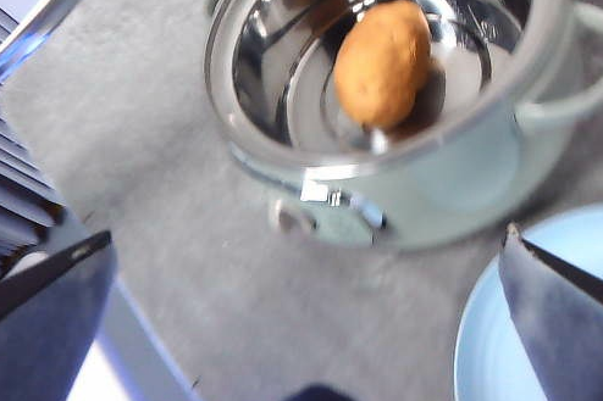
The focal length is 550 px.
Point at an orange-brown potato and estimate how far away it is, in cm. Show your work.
Position in the image: (385, 62)
Edge pixels: (354, 121), (414, 3)
Apparent size = sqrt((414 - 354)**2 + (121 - 3)**2) = 132 px
Real size ~ 9.3 cm
Distance from the camera = focal length * real size / apparent size = 550 * 9.3 / 132 = 38.8 cm
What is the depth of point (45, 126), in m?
0.665
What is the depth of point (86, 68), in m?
0.690
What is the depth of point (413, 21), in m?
0.377
